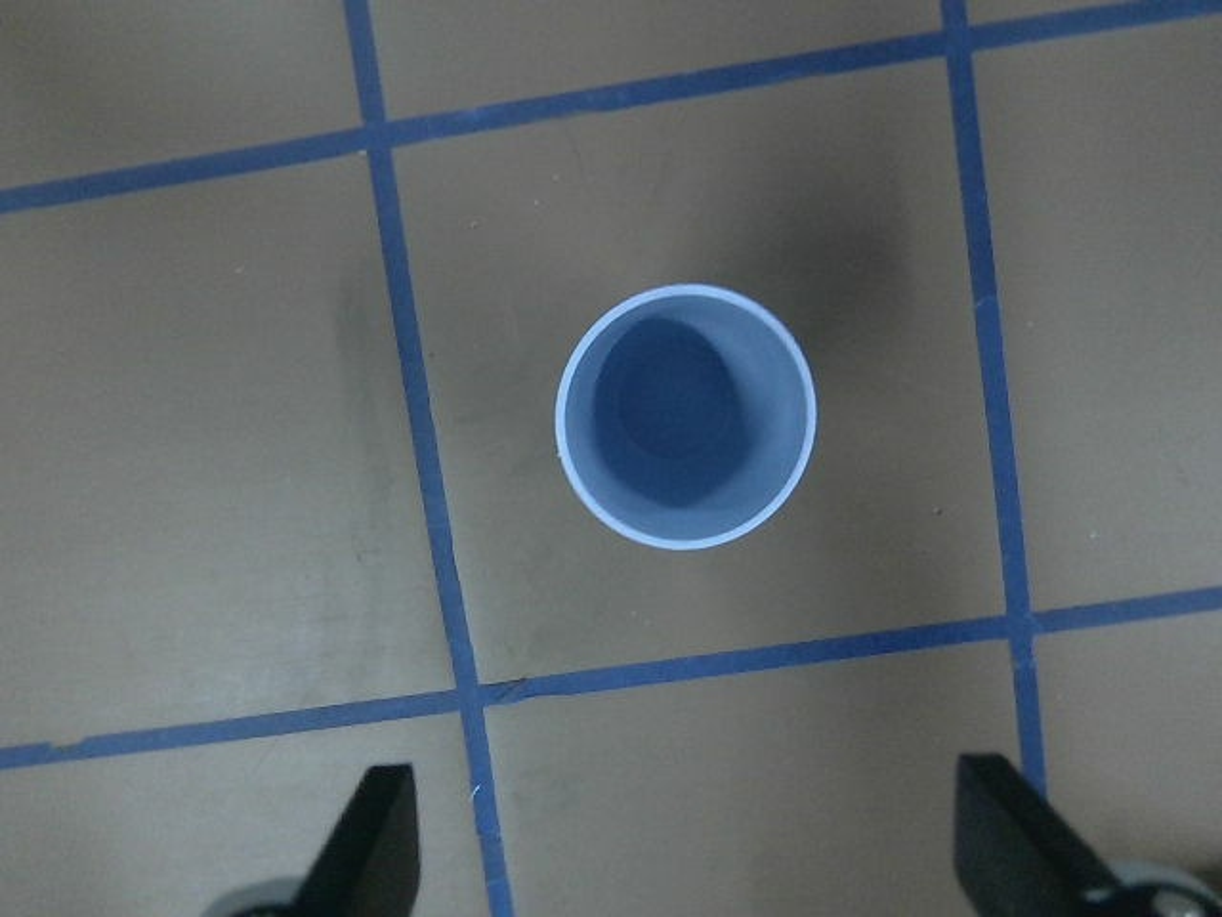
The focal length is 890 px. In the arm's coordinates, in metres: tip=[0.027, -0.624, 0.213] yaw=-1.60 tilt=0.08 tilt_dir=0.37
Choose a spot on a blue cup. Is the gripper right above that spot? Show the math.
Blue cup: at (684, 402)
Where the gripper would land: (662, 576)
Offset right in the picture ≈ 0.010 m
Offset up in the picture ≈ 0.073 m
Picture right, in the arm's axes = (cos(yaw), sin(yaw)) = (cos(-1.60), sin(-1.60)) = (-0.029, -1.000)
Picture up, in the arm's axes = (-sin(yaw), cos(yaw)) = (1.000, -0.029)
Move = offset right * picture right + offset up * picture up = 0.010 * (-0.029, -1.000) + 0.073 * (1.000, -0.029) = (0.073, -0.012) m
New position = tip + move = (0.027, -0.624) + (0.073, -0.012) = (0.100, -0.636) m
Distance to move = sqrt(0.073^2 + (-0.012)^2) = 0.074 m
Lined up (within 0.02 m)? 0.074 >= 0.02, so no
